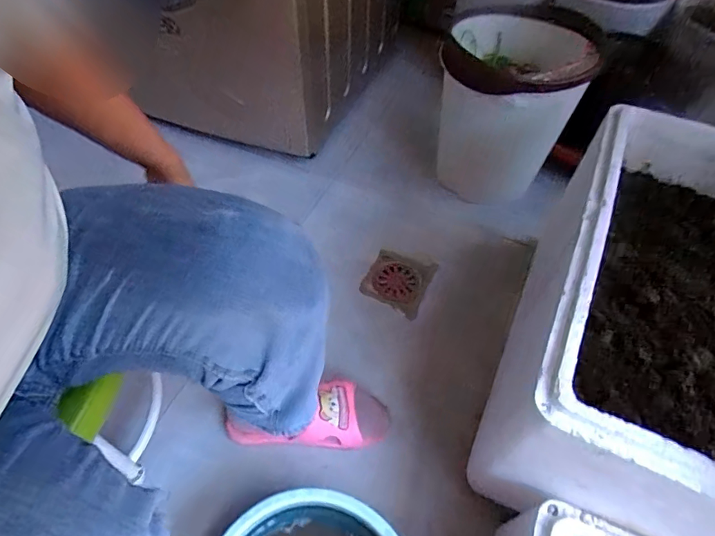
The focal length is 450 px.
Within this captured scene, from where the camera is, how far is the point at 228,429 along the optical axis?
0.623m

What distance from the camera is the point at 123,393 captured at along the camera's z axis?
2.021 feet

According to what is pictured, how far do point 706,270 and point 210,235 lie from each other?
0.596m

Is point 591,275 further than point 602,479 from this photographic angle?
Yes

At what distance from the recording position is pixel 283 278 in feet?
0.940

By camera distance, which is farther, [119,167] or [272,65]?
[272,65]

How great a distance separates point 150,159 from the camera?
512 mm

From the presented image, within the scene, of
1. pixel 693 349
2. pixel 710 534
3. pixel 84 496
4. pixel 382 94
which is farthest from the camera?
pixel 382 94

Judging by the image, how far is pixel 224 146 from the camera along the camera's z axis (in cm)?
103.6

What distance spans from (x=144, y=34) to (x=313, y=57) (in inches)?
13.49

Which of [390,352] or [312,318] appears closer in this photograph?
[312,318]

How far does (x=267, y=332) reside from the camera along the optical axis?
294mm

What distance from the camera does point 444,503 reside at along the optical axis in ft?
1.939

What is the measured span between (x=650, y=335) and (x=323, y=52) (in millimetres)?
711

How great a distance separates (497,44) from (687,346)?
660 mm

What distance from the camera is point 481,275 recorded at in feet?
2.813

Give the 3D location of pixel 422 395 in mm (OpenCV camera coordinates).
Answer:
(97, 192, 682)

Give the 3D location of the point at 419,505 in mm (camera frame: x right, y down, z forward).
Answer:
(80, 310, 590)

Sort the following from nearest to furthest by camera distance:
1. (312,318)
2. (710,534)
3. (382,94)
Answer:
(312,318)
(710,534)
(382,94)

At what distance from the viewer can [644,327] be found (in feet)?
1.673

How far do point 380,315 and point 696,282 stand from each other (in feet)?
1.412

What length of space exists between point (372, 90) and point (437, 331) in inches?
23.31

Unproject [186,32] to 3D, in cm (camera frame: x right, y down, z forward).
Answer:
(-32.1, -44.1, 83.2)
